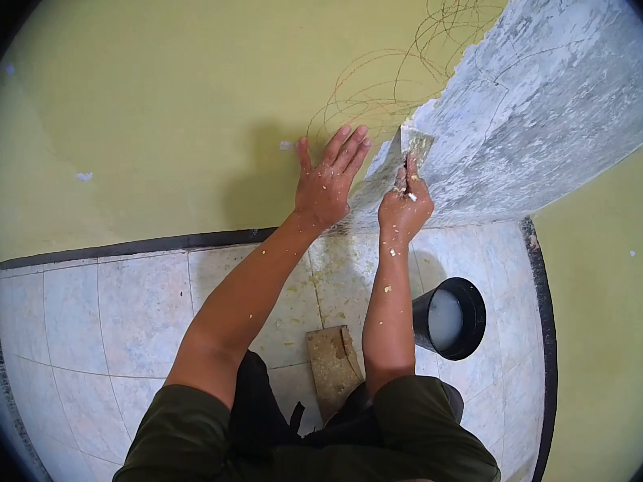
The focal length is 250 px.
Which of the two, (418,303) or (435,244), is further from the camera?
(435,244)

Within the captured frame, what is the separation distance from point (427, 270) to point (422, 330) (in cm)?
32.3

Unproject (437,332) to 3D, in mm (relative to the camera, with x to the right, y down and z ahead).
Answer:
(356, 284, 664)

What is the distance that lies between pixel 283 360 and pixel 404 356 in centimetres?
44.6

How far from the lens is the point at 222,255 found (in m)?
0.720

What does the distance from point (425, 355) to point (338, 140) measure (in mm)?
787

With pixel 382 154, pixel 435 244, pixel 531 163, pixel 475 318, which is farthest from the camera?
pixel 435 244

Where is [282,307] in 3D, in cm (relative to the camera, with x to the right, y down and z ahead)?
(-12.0, 20.2, 72.8)

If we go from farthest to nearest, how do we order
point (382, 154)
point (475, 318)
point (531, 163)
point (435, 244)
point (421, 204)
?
1. point (435, 244)
2. point (475, 318)
3. point (531, 163)
4. point (382, 154)
5. point (421, 204)

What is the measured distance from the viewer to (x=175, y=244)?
0.699 metres

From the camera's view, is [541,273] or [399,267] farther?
[541,273]

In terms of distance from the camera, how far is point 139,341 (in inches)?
23.13

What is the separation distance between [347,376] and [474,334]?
0.419 metres

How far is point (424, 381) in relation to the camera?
1.031 feet

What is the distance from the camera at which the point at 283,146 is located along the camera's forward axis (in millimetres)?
359

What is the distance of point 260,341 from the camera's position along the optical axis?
0.683m

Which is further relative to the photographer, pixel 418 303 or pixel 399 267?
pixel 418 303

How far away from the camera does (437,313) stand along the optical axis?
67.5 cm

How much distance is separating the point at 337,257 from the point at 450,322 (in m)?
0.428

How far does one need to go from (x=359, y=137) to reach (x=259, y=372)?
0.414 meters

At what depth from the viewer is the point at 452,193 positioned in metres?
0.628

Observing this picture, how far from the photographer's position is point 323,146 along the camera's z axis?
373 mm

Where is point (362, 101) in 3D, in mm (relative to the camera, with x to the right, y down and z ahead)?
(53, -186, 289)
